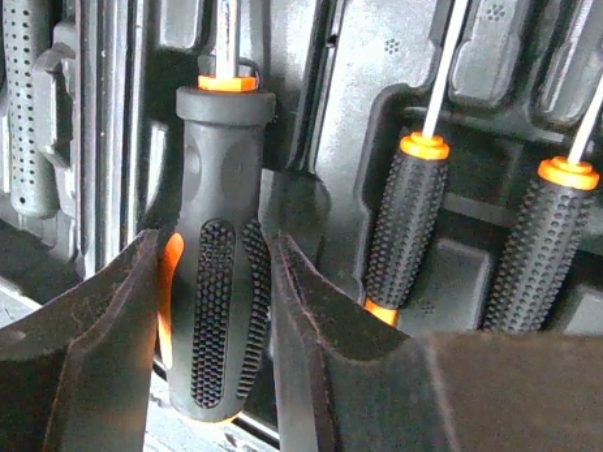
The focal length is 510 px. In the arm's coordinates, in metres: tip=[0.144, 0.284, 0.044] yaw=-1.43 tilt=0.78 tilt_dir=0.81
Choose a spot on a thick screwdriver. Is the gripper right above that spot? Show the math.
Thick screwdriver: at (218, 198)
Going straight down, the gripper lands at: (234, 236)
Offset right in the image: about 0.011 m (measured parallel to the ground, though from here the point appears left of the landing spot)
Offset up in the image: about 0.021 m
Image right, in the arm's axes = (cos(yaw), sin(yaw)) = (cos(-1.43), sin(-1.43)) = (0.140, -0.990)
Image up, in the arm's axes = (-sin(yaw), cos(yaw)) = (0.990, 0.140)
Move = offset right * image right + offset up * image up = 0.011 * (0.140, -0.990) + 0.021 * (0.990, 0.140) = (0.022, -0.008) m
Goal = tip + move = (0.144, 0.284) + (0.022, -0.008) = (0.166, 0.276) m
Length of the move = sqrt(0.022^2 + (-0.008)^2) = 0.023 m
Lined up (within 0.02 m)? 0.023 >= 0.02, so no
